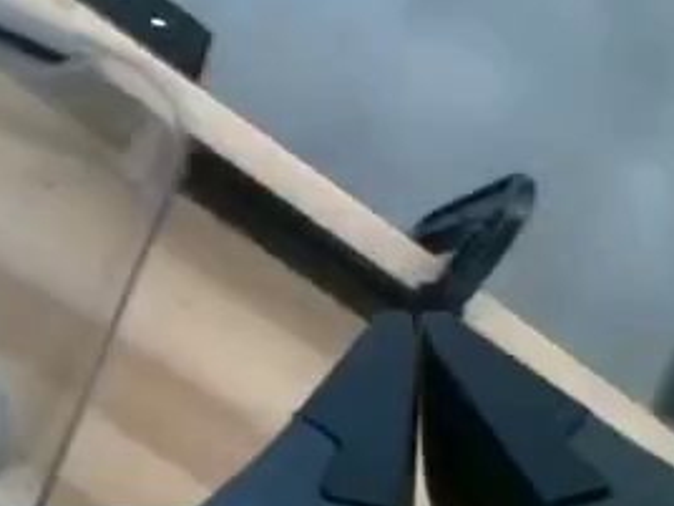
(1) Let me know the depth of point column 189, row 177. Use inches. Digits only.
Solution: 14.3
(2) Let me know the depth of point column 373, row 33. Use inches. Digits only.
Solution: 53.5
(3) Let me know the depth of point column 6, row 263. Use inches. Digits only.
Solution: 13.4
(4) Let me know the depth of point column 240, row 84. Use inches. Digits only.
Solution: 50.6
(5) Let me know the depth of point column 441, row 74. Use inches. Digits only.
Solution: 54.6
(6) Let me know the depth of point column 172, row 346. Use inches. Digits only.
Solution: 13.9
